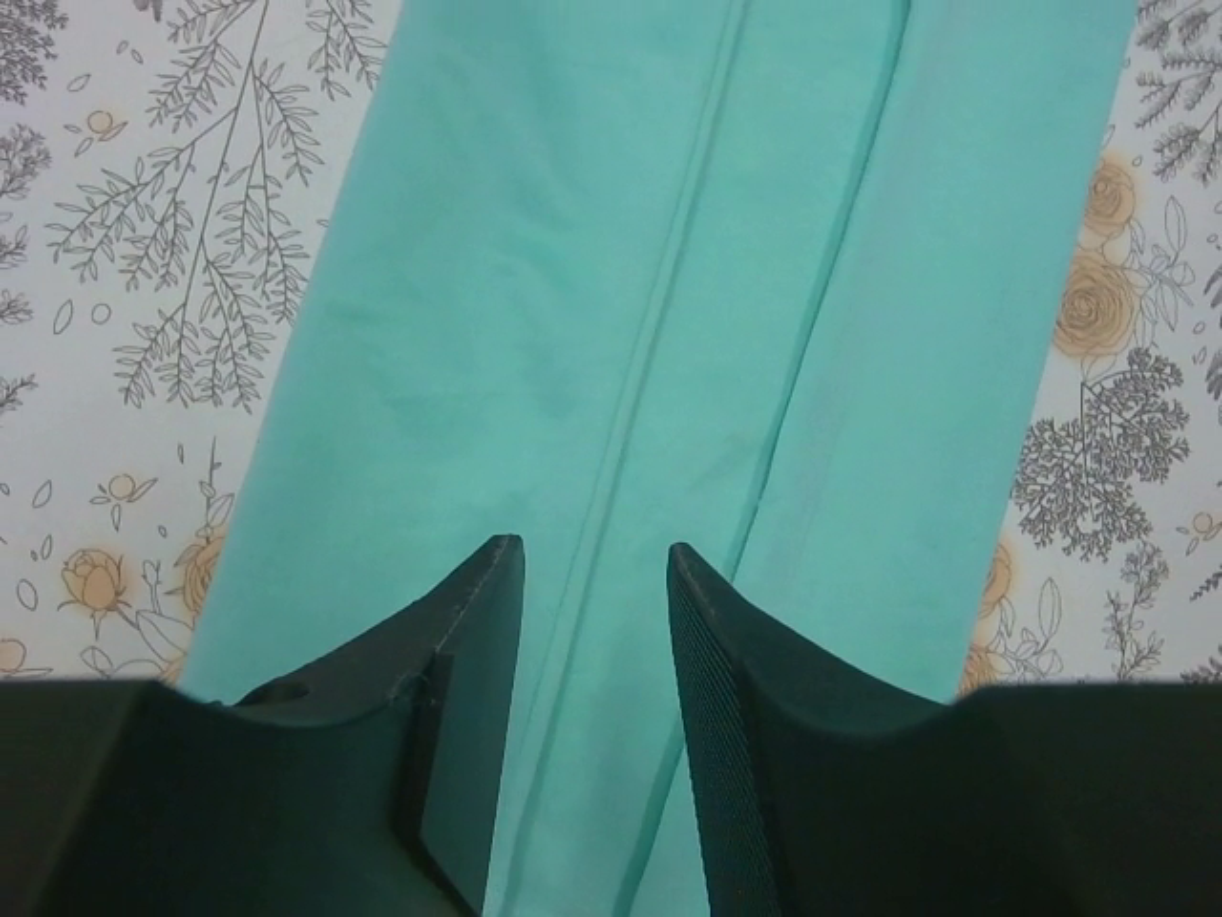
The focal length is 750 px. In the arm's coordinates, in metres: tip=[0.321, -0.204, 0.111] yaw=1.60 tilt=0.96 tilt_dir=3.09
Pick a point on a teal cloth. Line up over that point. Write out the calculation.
Teal cloth: at (701, 272)
Spot straight below the gripper: (560, 544)
Gap right in the picture ≈ 0.047 m
Gap up in the picture ≈ 0.091 m
Picture right, in the arm's axes = (cos(yaw), sin(yaw)) = (cos(1.60), sin(1.60)) = (-0.029, 1.000)
Picture up, in the arm's axes = (-sin(yaw), cos(yaw)) = (-1.000, -0.029)
Move = gap right · picture right + gap up · picture up = 0.047 · (-0.029, 1.000) + 0.091 · (-1.000, -0.029) = (-0.092, 0.044) m
Goal = tip + move = (0.321, -0.204) + (-0.092, 0.044) = (0.229, -0.160) m
Length of the move = √((-0.092)² + 0.044²) = 0.102 m
Already lined up (within 0.02 m)? 0.102 ≥ 0.02, so no
